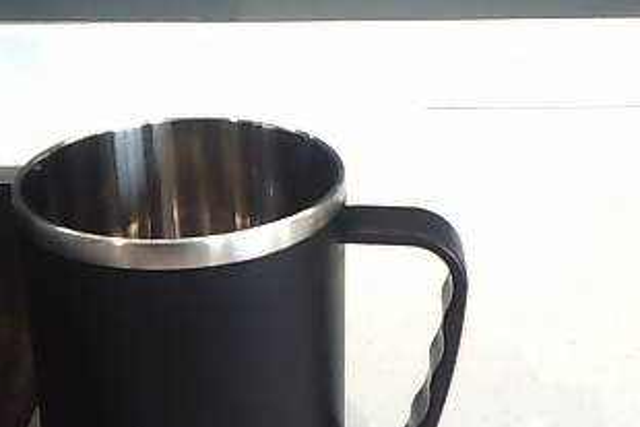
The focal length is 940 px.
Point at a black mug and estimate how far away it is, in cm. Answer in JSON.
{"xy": [205, 357], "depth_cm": 21.2}
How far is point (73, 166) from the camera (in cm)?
25.4
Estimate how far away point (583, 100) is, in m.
0.618
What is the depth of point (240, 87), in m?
0.616
